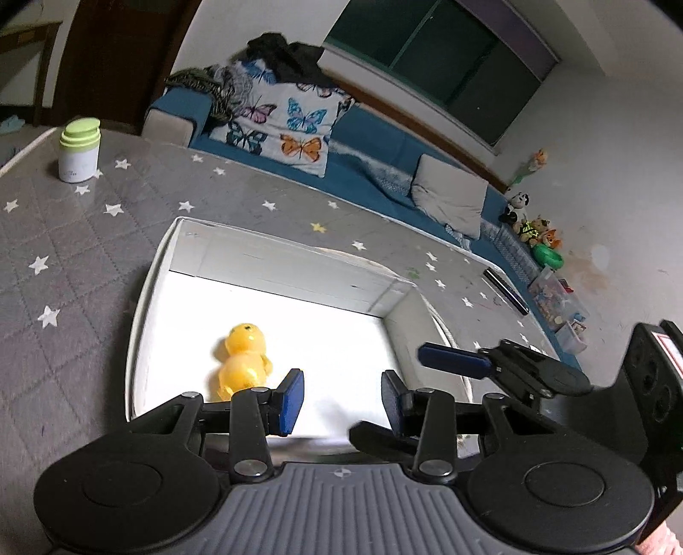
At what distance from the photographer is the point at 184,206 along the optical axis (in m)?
0.365

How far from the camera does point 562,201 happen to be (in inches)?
79.05

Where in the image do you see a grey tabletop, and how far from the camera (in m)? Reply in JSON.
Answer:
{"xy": [77, 264], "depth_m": 0.229}

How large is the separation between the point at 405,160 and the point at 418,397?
2062 millimetres

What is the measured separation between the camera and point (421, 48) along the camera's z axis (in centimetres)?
194.0

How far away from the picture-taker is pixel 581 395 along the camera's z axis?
147 millimetres

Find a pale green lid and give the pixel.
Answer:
(79, 145)

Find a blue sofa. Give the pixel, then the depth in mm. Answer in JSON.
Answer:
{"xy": [375, 145], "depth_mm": 1781}

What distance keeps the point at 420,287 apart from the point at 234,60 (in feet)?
5.630

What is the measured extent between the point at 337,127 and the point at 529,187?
1.779 meters

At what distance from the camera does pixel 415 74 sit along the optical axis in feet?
6.968

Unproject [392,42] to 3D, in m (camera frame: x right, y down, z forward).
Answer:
(0.385, -2.050, 1.886)

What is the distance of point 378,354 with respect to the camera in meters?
0.362

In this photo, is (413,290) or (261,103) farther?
(261,103)

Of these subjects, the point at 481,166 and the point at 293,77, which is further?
the point at 481,166

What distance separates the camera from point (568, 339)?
1.642 m

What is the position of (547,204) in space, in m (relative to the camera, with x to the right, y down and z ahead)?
(1.667, -0.788, 2.135)

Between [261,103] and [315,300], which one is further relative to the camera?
[261,103]

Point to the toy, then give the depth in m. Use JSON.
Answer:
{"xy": [243, 363], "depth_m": 0.224}

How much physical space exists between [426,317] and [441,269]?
1.015 ft

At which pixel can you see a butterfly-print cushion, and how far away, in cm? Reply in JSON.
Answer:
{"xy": [281, 128], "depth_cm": 134.7}

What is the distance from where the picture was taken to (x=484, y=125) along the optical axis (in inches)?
99.14
